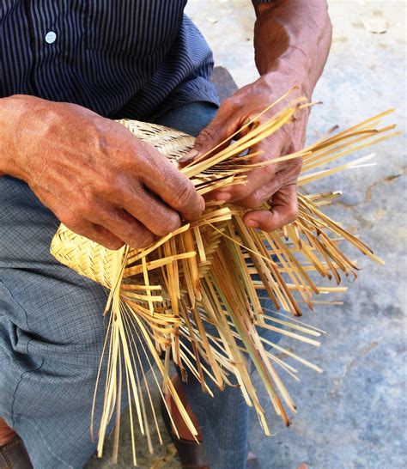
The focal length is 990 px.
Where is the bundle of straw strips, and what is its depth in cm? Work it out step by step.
Position in the image: (218, 277)
Endpoints: (100, 454), (388, 112)
Span in the image = sqrt((388 - 100)**2 + (454 - 112)**2) = 447 px
Physical span ~ 36.0 cm
Distance = focal length * physical span / span in the image = 990 * 36.0 / 447 = 79.7 cm
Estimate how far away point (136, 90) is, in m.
0.920
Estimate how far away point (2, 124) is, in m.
0.727
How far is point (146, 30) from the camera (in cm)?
88.7
